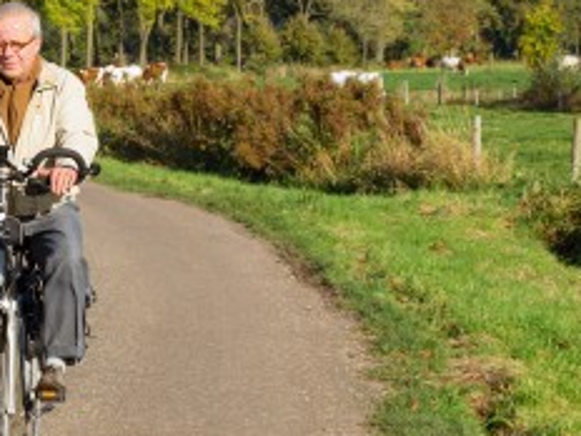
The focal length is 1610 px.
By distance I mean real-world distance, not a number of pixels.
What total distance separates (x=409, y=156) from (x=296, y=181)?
2.80 meters

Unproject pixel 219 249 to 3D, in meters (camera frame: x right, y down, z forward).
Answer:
(-0.74, 0.32, 16.64)

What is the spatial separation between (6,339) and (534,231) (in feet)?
43.8

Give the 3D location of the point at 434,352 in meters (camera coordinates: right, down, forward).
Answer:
(0.94, 0.87, 10.65)

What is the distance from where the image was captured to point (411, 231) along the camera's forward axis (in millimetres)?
18221

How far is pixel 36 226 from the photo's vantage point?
6.95 m

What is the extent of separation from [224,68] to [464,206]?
55.4 meters

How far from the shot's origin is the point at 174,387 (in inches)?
369

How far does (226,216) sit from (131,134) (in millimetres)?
14454

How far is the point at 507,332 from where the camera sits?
37.7ft

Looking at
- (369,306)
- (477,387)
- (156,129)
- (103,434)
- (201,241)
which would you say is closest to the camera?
(103,434)

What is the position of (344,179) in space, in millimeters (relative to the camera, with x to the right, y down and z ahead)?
(844, -613, 25586)

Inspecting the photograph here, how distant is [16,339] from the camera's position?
6.70m

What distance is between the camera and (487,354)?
419 inches

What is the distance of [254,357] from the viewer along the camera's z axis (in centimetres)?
1048

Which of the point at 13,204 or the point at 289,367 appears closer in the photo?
the point at 13,204

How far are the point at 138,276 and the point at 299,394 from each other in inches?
210

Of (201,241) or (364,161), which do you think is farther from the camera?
(364,161)

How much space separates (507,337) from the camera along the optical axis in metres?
11.3

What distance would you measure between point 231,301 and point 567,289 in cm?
327

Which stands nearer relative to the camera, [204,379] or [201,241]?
[204,379]

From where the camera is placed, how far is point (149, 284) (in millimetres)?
13861

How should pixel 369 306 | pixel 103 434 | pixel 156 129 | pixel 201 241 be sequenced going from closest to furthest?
pixel 103 434 < pixel 369 306 < pixel 201 241 < pixel 156 129
